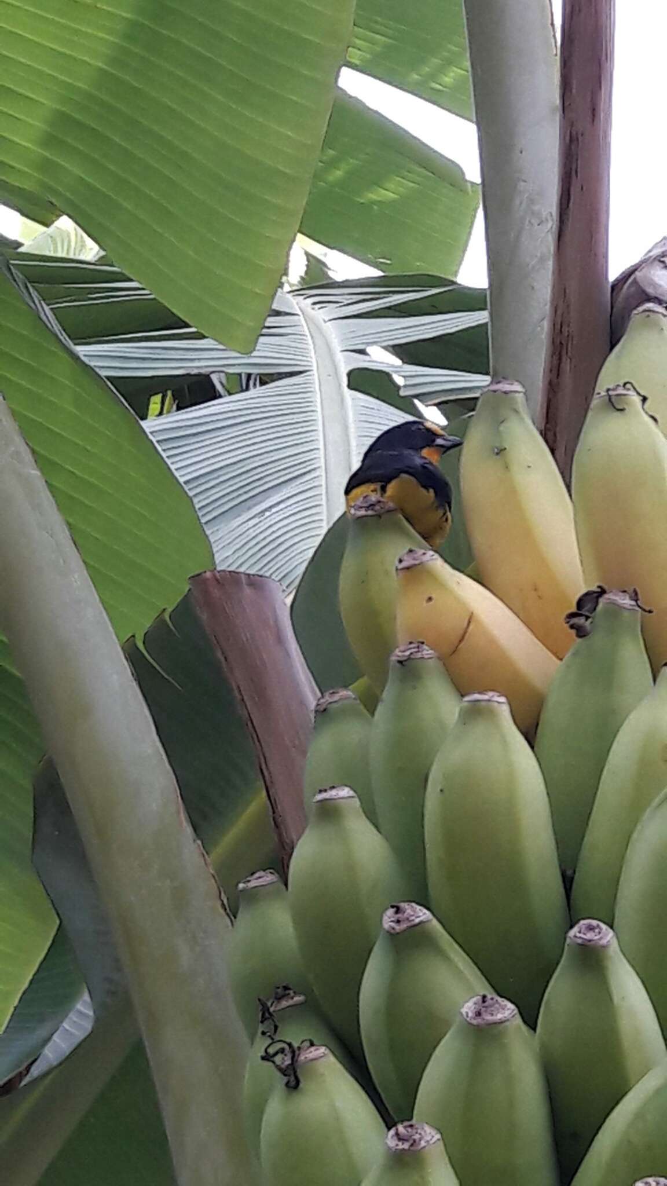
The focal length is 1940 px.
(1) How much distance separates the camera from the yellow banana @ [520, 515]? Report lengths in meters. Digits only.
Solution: 0.677
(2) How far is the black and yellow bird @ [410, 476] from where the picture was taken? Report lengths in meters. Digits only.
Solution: 0.677
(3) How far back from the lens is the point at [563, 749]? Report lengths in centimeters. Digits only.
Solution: 61.4
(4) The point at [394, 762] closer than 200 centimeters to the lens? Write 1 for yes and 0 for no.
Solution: 1
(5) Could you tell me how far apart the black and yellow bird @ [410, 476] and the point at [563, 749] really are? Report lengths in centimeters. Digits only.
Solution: 11.9
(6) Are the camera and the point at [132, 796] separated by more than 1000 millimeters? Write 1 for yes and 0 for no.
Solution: 0
